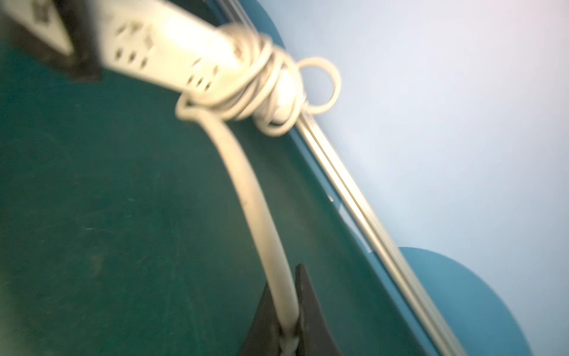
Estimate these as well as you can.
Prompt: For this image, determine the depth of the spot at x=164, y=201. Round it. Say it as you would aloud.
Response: eleven inches

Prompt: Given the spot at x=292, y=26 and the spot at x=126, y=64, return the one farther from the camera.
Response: the spot at x=292, y=26

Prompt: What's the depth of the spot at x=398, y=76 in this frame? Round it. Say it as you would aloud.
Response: fourteen inches

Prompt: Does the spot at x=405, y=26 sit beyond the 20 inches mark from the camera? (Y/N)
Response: N

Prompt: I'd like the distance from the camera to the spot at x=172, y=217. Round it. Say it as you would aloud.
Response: eleven inches

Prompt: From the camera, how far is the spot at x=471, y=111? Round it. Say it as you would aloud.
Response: twelve inches

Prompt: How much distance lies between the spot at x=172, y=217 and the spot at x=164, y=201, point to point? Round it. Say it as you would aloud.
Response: one inch

